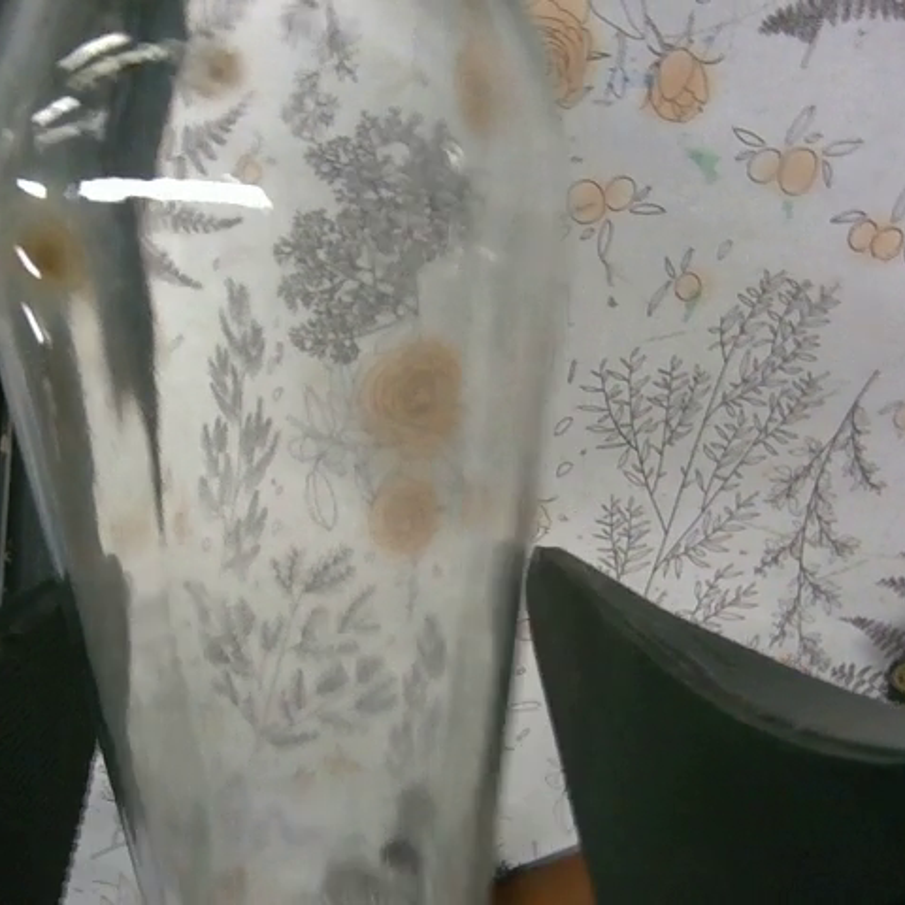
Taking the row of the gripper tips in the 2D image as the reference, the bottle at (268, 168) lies above it.
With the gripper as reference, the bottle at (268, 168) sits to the left.
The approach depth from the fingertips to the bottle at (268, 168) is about 14 cm.
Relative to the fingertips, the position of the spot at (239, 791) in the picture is lower.
